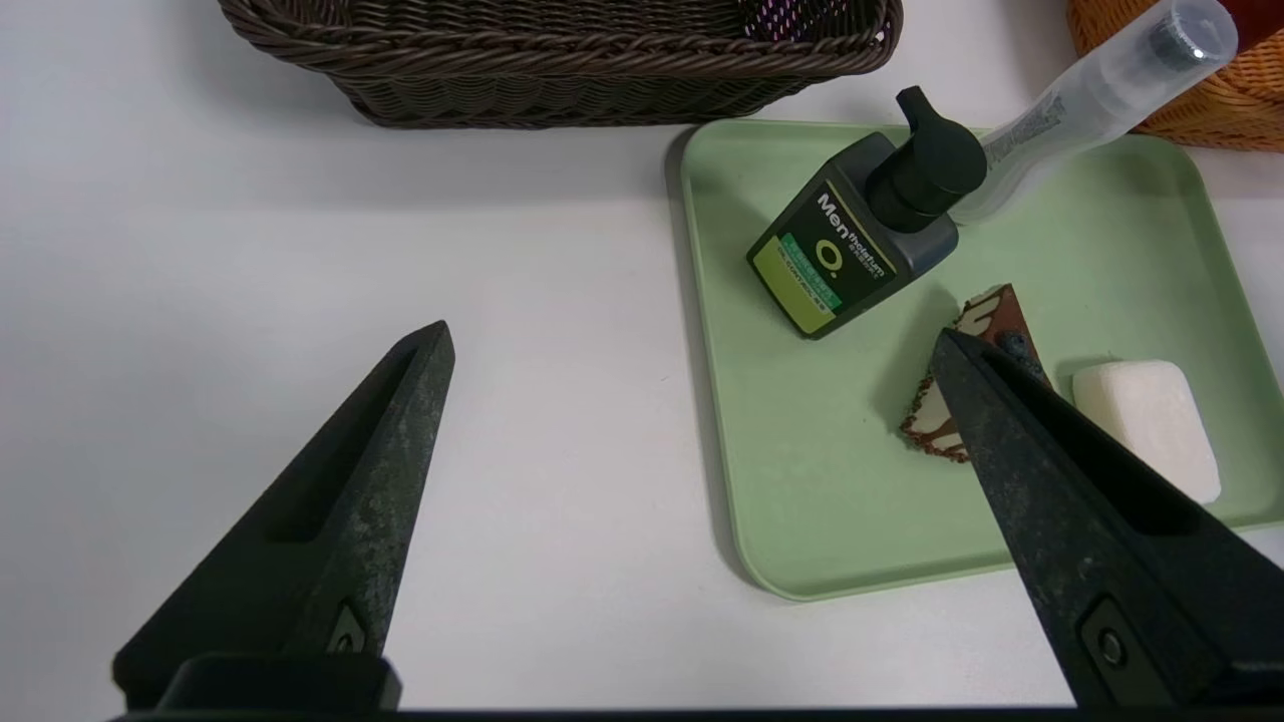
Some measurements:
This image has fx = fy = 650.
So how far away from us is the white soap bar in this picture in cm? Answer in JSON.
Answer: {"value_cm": 36.5}
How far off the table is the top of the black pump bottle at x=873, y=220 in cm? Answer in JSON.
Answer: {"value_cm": 13.8}
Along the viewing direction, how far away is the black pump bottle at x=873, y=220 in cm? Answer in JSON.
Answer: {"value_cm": 26.9}
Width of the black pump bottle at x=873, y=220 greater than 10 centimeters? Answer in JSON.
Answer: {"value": false}
